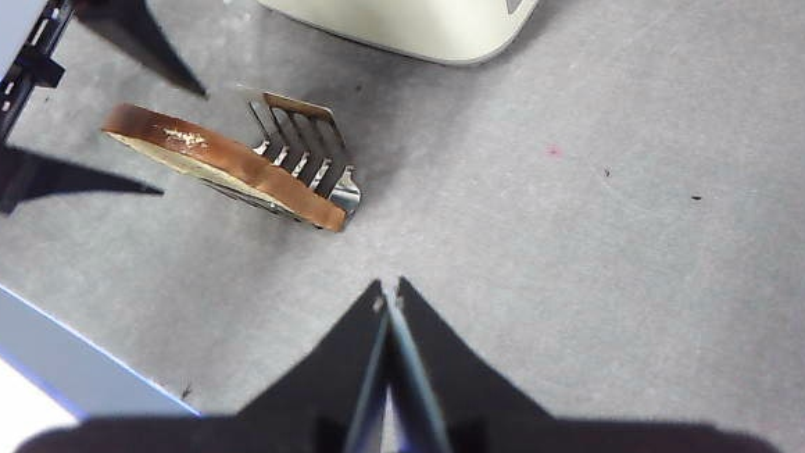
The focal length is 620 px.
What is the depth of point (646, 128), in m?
0.412
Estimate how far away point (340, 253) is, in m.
0.433
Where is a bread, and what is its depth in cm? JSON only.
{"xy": [192, 149], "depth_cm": 32.5}
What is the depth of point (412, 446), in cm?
9.5
